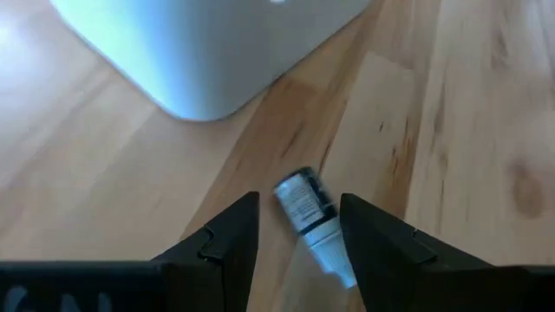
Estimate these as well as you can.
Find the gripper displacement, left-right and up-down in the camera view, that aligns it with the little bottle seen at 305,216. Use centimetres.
right 0.0 and down 0.4
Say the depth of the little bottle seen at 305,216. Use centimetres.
11.2
